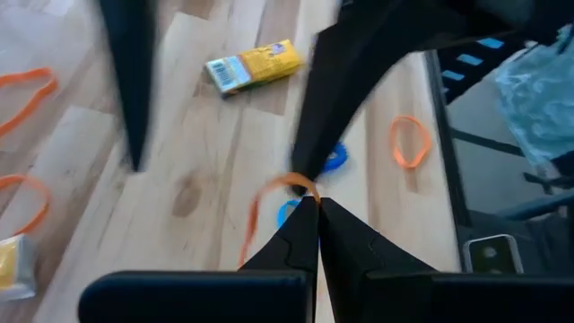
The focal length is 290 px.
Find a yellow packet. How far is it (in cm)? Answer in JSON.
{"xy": [244, 71], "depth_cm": 28.0}
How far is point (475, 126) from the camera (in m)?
1.78
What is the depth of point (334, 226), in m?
0.08
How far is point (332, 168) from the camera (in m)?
0.27
